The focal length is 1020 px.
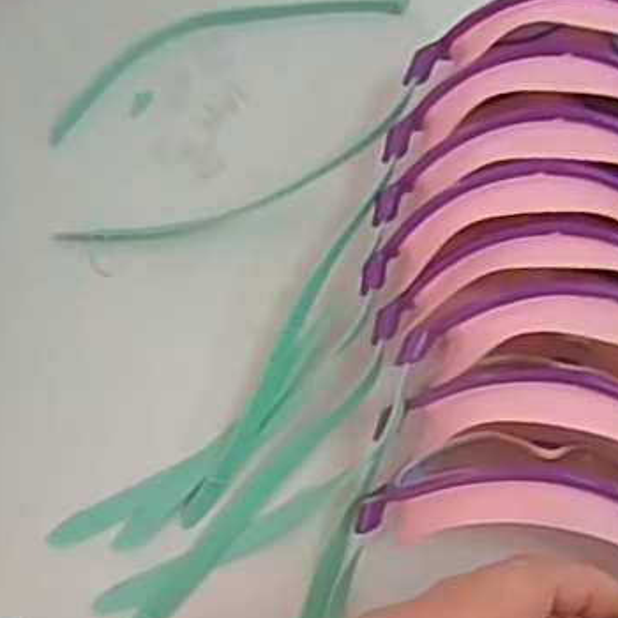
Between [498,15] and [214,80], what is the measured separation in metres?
0.147

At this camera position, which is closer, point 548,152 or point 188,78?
point 548,152

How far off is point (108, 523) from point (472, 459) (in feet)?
0.578

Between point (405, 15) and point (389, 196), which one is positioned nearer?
point (389, 196)

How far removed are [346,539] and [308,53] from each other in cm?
24.9

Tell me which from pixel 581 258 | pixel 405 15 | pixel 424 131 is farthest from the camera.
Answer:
pixel 405 15

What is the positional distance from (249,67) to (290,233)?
93 mm

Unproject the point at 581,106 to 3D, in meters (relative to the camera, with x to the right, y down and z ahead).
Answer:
(0.124, -0.092, 0.472)

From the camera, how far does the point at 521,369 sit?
0.457 metres

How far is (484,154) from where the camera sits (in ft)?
1.561

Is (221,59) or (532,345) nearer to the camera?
(532,345)

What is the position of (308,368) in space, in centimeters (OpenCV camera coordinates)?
(0.0, 2.9, 48.9)

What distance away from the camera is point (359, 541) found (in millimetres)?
471

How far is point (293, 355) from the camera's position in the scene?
490 mm

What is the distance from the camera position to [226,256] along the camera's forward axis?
0.520 meters

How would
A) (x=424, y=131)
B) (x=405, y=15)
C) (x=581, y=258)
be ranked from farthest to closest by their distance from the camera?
(x=405, y=15) > (x=424, y=131) > (x=581, y=258)

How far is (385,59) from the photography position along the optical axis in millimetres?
536

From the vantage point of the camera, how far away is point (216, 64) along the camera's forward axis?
1.768 feet

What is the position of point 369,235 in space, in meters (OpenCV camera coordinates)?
(0.029, -0.034, 0.487)

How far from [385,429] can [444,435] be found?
0.089ft

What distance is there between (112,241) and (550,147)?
0.723ft

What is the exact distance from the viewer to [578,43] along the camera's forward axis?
476mm

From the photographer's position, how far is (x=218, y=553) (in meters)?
0.482
